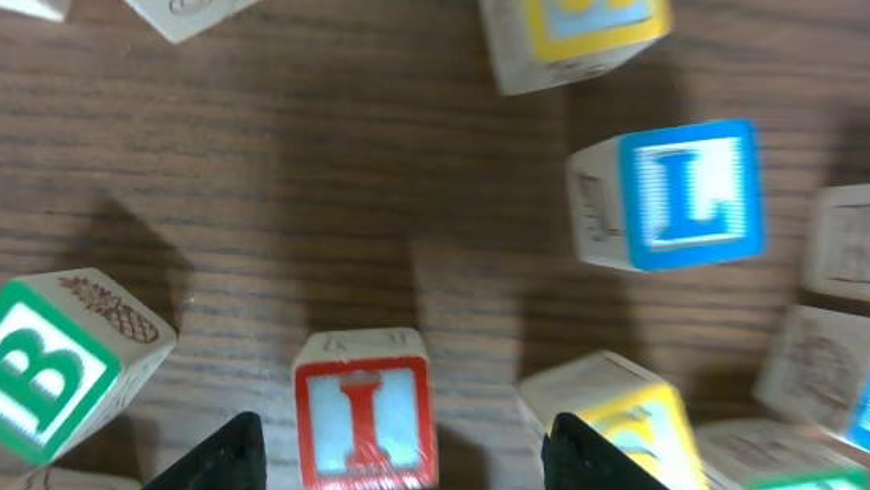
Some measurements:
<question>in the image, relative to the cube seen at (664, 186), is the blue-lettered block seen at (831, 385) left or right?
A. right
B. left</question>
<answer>A. right</answer>
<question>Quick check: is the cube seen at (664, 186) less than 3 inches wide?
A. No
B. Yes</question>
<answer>B. Yes</answer>
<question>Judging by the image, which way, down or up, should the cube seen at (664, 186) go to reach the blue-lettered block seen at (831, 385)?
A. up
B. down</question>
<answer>B. down</answer>
